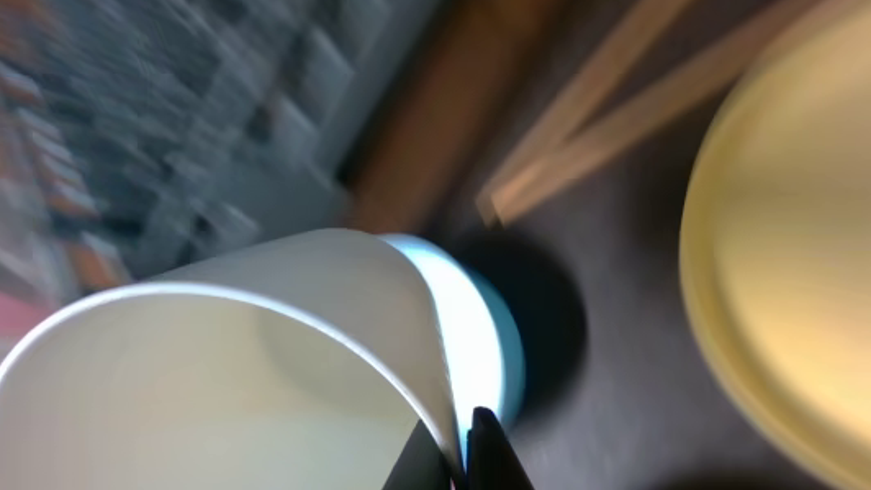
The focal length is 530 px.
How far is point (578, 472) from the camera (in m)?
0.255
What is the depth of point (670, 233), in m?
0.241
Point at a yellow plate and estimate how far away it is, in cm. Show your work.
Location: (829, 228)
Edges: (828, 2), (828, 480)
Apparent size = 480 − 2 = 478 px
True size ≈ 18.6 cm
Distance from the camera = focal length × true size / apparent size = 530 × 18.6 / 478 = 20.6 cm
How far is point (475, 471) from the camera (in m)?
0.073
